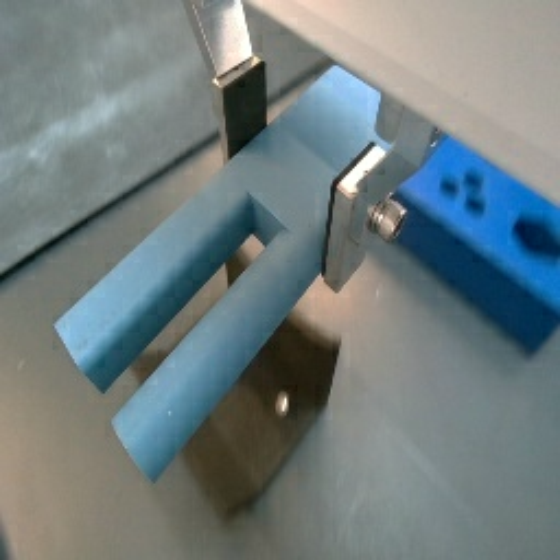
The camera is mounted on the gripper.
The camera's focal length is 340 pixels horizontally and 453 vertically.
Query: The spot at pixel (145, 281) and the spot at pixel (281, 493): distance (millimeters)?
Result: About 176 millimeters apart.
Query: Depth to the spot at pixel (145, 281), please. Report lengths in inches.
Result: Close to 5.0 inches.
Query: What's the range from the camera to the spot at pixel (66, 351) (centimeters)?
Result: About 30.3 centimeters from the camera.
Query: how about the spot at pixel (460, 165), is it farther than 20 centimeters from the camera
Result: Yes
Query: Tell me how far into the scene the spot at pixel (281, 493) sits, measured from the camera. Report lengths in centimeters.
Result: The depth is 24.8 centimeters.
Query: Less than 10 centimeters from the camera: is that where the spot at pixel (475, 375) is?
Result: No
